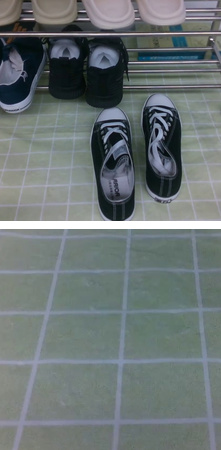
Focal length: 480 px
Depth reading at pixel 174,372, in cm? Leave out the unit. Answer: 26.9
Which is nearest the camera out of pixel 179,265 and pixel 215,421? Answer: pixel 215,421
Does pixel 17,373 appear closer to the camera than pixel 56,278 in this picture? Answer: Yes
